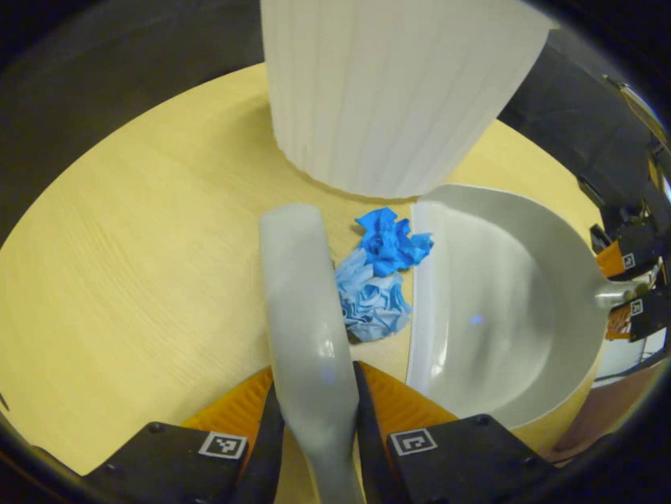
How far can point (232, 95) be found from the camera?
0.25m

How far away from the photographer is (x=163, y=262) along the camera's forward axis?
156 mm

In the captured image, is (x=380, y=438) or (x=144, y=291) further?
(x=144, y=291)

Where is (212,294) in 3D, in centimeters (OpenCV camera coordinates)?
(-8.3, 3.3, 15.7)

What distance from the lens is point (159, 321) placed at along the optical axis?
141mm

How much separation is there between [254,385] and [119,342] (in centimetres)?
11.7

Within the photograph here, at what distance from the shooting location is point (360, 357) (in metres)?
0.16

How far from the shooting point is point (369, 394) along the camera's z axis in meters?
0.10

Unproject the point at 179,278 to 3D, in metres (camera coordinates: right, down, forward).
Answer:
(-0.109, 0.021, 0.155)

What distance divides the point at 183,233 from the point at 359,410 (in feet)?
0.57

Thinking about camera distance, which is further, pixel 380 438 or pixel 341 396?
pixel 341 396

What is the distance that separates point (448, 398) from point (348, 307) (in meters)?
0.11

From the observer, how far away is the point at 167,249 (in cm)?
16.0

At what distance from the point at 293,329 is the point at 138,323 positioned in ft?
0.41

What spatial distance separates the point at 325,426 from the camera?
0.293ft

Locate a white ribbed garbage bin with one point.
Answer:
(388, 73)

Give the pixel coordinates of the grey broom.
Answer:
[303,298]

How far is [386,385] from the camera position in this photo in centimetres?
11.0

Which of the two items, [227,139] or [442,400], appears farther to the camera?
[227,139]

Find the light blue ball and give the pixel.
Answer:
[373,302]
